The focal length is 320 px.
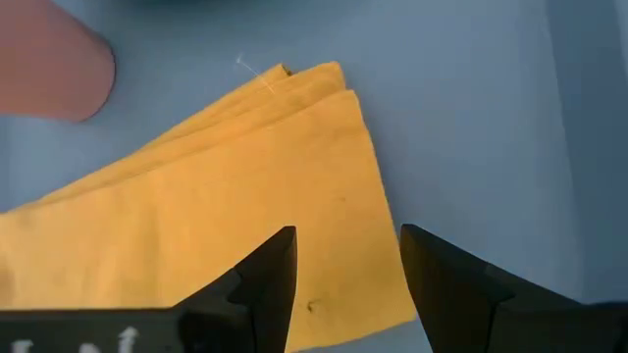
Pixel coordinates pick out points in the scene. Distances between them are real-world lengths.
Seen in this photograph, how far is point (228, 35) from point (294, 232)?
0.12 metres

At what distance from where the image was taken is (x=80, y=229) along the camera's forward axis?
16.7 centimetres

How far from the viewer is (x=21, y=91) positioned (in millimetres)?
143

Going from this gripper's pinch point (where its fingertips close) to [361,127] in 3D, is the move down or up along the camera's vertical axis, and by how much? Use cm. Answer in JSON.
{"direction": "up", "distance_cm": 4.1}

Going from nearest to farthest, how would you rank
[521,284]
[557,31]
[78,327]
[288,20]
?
[78,327] → [521,284] → [557,31] → [288,20]

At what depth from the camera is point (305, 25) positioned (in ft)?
0.50

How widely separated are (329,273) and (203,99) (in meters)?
0.11

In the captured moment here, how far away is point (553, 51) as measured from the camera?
0.412 feet

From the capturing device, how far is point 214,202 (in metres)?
0.15

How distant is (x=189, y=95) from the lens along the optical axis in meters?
0.17

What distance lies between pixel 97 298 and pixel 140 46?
0.14 m

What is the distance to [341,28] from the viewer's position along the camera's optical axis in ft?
0.49

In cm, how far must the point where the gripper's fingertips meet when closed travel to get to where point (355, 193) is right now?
2.9

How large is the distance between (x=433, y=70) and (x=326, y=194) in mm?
71

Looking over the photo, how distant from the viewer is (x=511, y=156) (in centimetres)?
12.6

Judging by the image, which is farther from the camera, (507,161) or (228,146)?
(228,146)

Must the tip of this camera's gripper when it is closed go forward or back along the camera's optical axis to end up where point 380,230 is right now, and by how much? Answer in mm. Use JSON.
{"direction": "forward", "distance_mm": 22}

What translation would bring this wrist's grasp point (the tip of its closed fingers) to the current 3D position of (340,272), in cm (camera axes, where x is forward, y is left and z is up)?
(2.4, 0.0, -2.0)

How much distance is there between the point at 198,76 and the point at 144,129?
0.04 metres

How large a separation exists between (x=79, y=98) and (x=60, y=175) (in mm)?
50

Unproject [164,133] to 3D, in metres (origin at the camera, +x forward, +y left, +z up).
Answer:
(0.167, 0.080, 0.024)

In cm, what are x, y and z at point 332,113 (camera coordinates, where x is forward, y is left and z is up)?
(13.7, -0.7, 2.9)

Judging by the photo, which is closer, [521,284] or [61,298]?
[521,284]

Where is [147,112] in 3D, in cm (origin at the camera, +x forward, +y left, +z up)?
(17.2, 9.2, 3.7)

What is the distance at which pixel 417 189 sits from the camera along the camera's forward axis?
137mm

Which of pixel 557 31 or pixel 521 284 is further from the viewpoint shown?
pixel 557 31

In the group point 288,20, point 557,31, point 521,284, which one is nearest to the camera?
point 521,284
